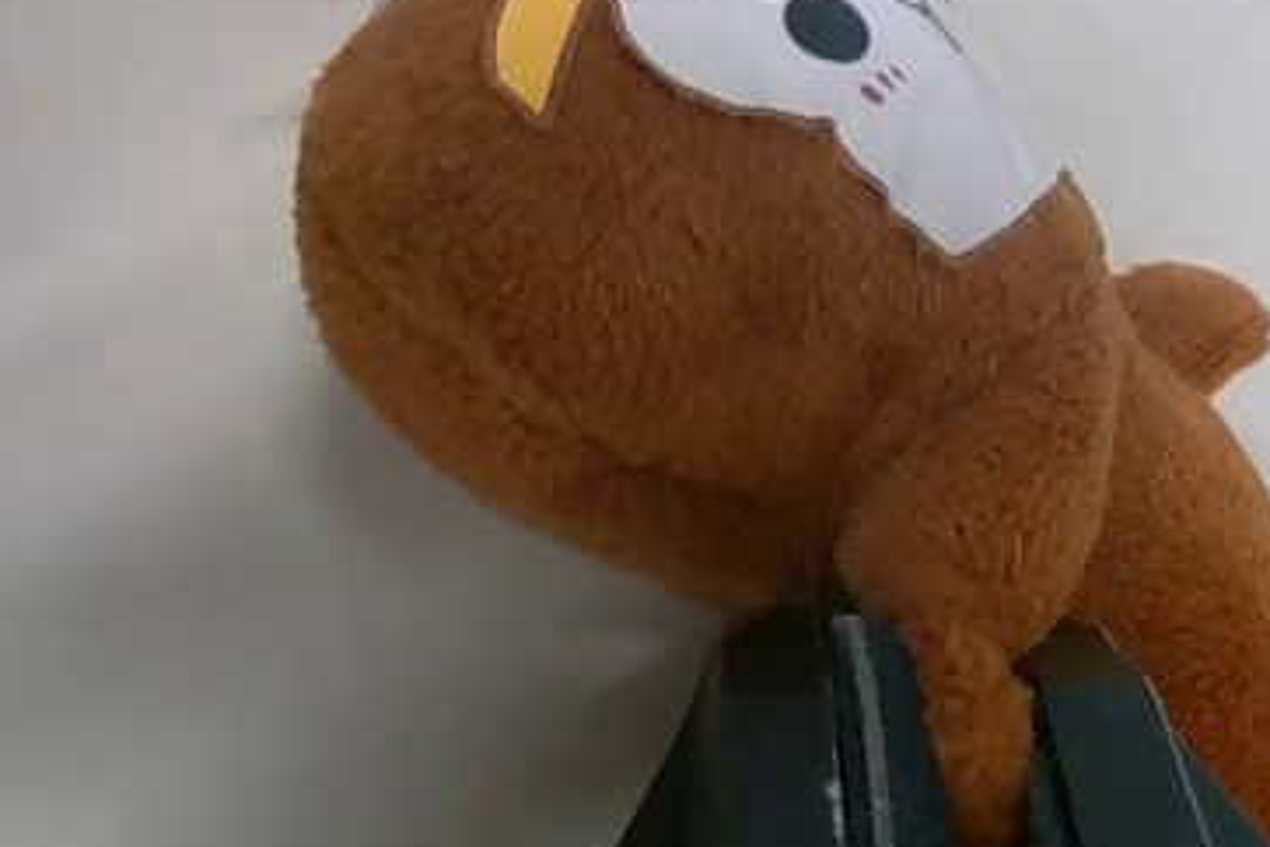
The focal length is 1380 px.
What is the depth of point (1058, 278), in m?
0.10
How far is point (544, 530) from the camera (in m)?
0.11
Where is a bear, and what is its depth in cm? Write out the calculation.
Position in the image: (778, 337)
Edge pixels: (725, 615), (1093, 212)
Apparent size = sqrt((1093 - 725)^2 + (615 - 212)^2) = 546 px
Real size: about 4.1 cm
Distance = focal length * real size / apparent size = 1380 * 4.1 / 546 = 10.4 cm
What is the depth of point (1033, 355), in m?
0.10
